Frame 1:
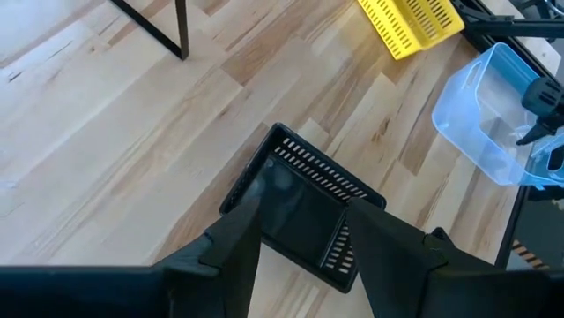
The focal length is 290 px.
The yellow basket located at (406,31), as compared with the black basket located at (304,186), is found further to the right in the image.
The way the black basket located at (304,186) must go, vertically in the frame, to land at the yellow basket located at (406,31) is up.
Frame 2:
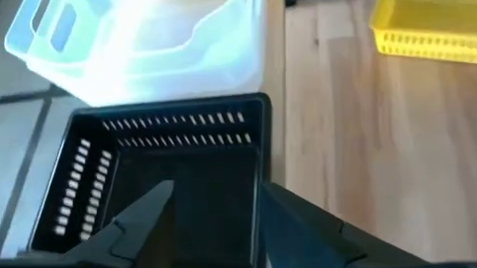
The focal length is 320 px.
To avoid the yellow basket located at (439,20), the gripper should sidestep left.
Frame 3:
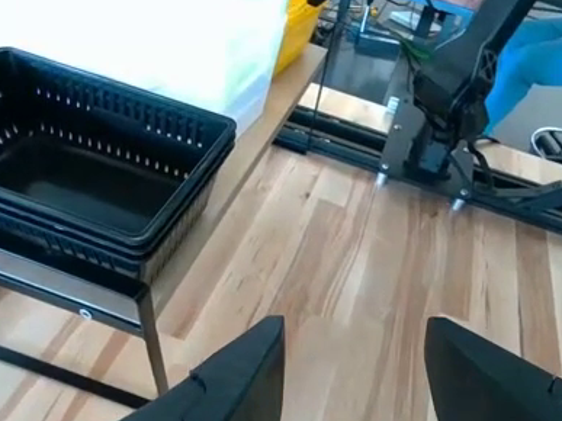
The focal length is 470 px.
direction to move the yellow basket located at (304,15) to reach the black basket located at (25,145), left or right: left
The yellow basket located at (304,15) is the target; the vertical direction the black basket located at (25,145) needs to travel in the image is up.
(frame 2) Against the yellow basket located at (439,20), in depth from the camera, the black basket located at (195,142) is closer.
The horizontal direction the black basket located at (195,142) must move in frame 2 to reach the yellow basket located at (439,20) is right.
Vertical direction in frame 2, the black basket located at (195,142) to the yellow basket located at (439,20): up.
